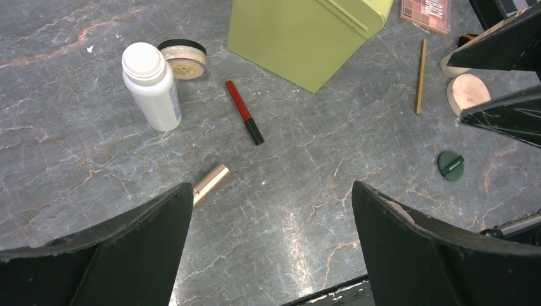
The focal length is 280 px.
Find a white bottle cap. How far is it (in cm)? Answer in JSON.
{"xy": [143, 60], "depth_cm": 22.5}
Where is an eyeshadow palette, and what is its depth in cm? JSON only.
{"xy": [427, 13], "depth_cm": 52.0}
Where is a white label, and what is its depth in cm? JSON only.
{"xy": [173, 95], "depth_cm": 28.4}
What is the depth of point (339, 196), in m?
0.41
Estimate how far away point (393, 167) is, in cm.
44.1
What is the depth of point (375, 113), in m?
0.45
